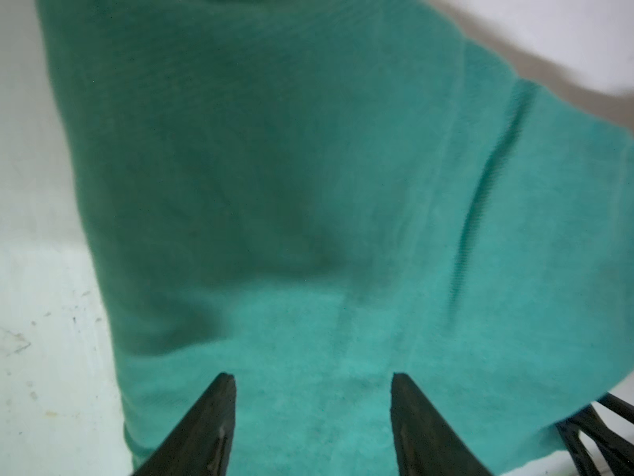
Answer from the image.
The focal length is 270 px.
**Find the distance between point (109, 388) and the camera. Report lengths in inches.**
~5.4 in

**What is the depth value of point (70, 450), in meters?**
~0.144 m

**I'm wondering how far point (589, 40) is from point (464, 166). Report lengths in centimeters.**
~9.7 cm

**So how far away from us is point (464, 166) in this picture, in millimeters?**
~114 mm

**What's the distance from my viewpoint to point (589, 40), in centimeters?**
~13.2 cm

